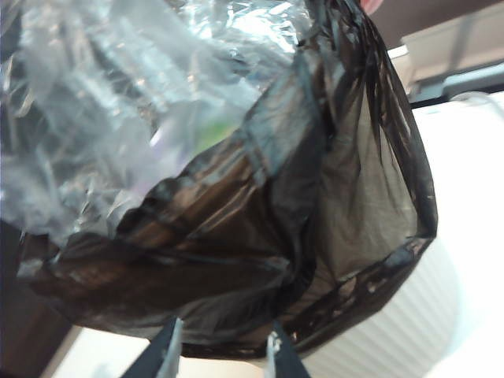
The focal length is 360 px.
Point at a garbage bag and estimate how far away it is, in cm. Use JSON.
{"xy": [298, 222], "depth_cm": 13.1}
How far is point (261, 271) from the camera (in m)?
0.131
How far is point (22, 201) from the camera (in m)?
0.181
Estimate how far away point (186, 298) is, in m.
0.139
